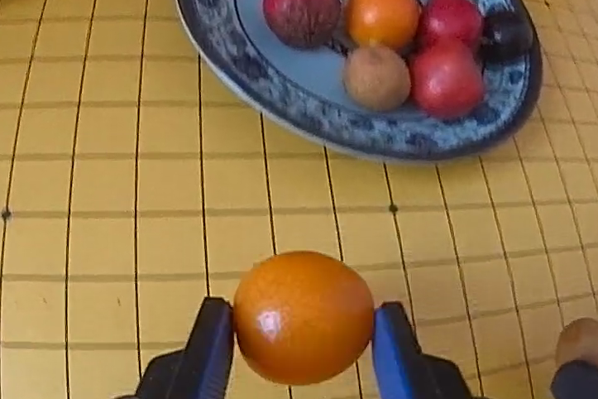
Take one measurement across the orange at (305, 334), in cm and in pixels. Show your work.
Actual size ~ 3.2 cm
Endpoints: (299, 251), (309, 386)
Apparent size = sqrt((309 - 299)**2 + (386 - 251)**2) = 135 px
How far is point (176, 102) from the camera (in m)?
0.188
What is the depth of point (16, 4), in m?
0.192
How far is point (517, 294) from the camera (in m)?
0.187
